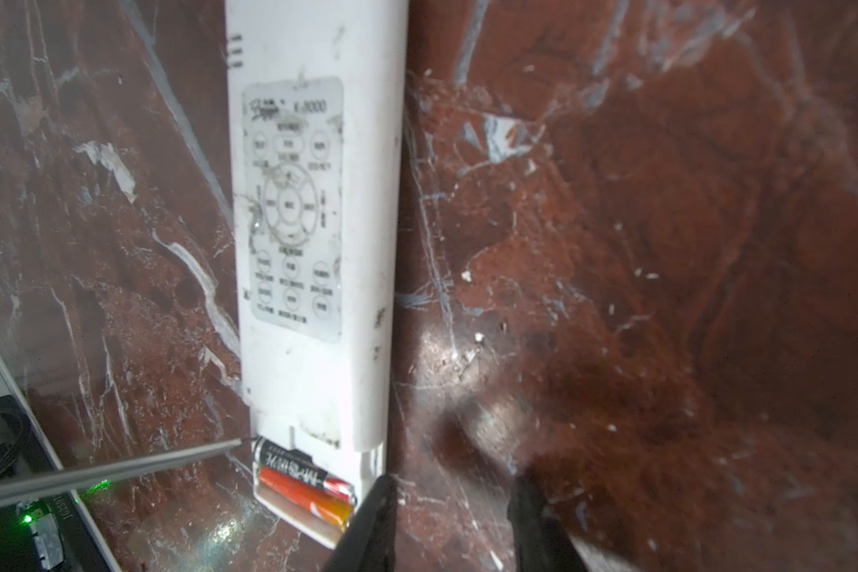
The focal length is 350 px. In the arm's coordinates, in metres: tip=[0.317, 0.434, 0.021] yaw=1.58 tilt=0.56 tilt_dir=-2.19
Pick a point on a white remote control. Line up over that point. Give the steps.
White remote control: pixel (314, 31)
Going straight down, the gripper lands at: (461, 468)
Gap right in the image ≈ -0.028 m
Gap up in the image ≈ 0.107 m
Image right, in the arm's axes = (cos(yaw), sin(yaw)) = (cos(1.58), sin(1.58)) = (-0.009, 1.000)
Image up, in the arm's axes = (-sin(yaw), cos(yaw)) = (-1.000, -0.009)
Move = gap right * image right + gap up * image up = -0.028 * (-0.009, 1.000) + 0.107 * (-1.000, -0.009) = (-0.107, -0.029) m
New position = tip + move = (0.317, 0.434) + (-0.107, -0.029) = (0.210, 0.405) m
Length of the move = sqrt((-0.107)^2 + (-0.029)^2) = 0.111 m
Lined up already (within 0.02 m)? 0.111 >= 0.02, so no
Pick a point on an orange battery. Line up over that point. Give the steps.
Orange battery: pixel (331, 511)
Going straight down, the gripper lands at: (461, 468)
Gap right in the image ≈ -0.035 m
Gap up in the image ≈ -0.013 m
Image right, in the arm's axes = (cos(yaw), sin(yaw)) = (cos(1.58), sin(1.58)) = (-0.009, 1.000)
Image up, in the arm's axes = (-sin(yaw), cos(yaw)) = (-1.000, -0.009)
Move = gap right * image right + gap up * image up = -0.035 * (-0.009, 1.000) + (-0.013) * (-1.000, -0.009) = (0.013, -0.035) m
New position = tip + move = (0.317, 0.434) + (0.013, -0.035) = (0.330, 0.399) m
Length of the move = sqrt(0.013^2 + (-0.035)^2) = 0.037 m
Lined up already (within 0.02 m)? 0.037 >= 0.02, so no
